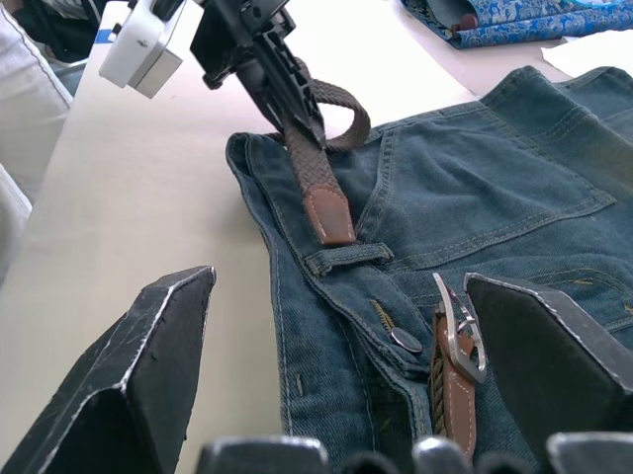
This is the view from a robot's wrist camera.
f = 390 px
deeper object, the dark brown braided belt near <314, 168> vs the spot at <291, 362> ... The dark brown braided belt near <314, 168>
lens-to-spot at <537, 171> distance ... 0.290 m
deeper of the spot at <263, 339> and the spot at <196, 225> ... The spot at <196, 225>
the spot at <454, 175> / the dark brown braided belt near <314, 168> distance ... 0.125 m
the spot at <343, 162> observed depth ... 0.283 m
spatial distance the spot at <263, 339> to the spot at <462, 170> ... 0.196 m
